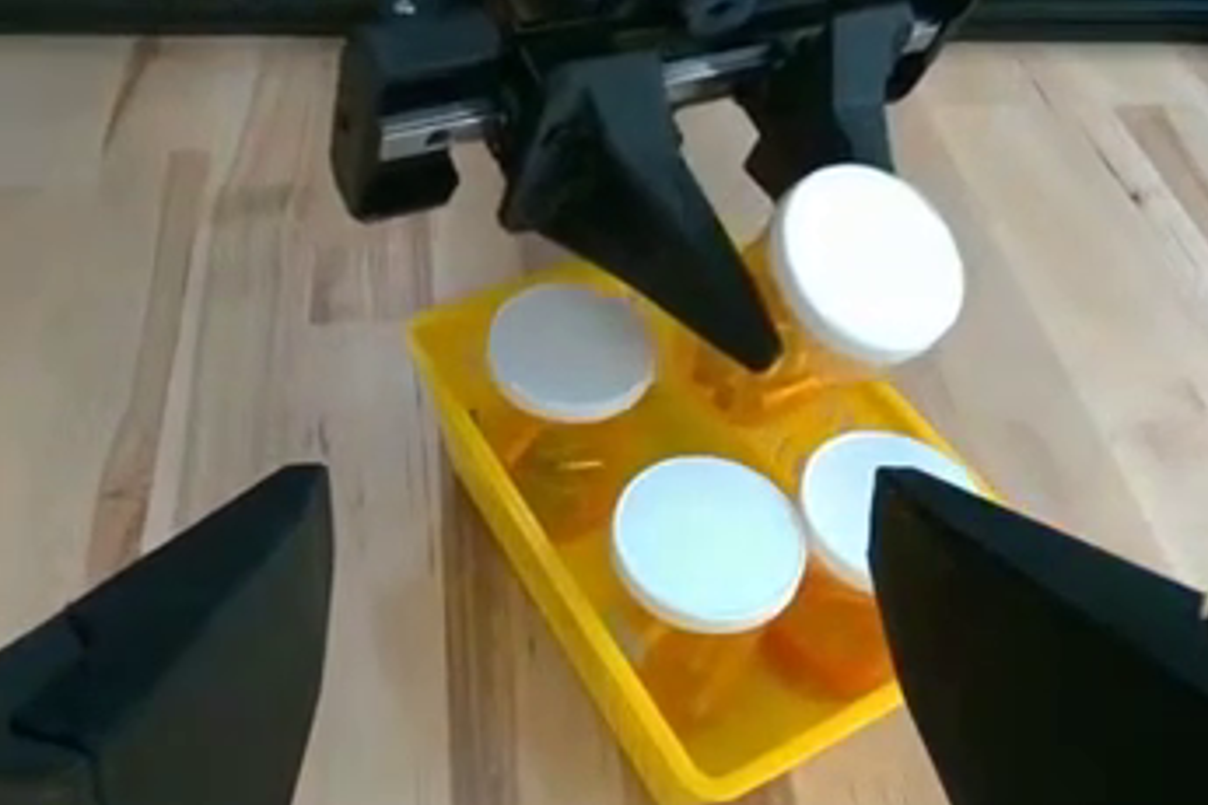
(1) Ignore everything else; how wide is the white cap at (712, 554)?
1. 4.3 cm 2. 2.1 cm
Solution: 1
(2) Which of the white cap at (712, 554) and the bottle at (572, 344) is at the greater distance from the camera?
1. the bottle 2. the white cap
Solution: 1
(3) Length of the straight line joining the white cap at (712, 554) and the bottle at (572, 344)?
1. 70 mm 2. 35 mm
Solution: 1
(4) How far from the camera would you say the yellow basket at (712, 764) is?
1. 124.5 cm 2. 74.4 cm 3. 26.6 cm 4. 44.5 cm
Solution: 3
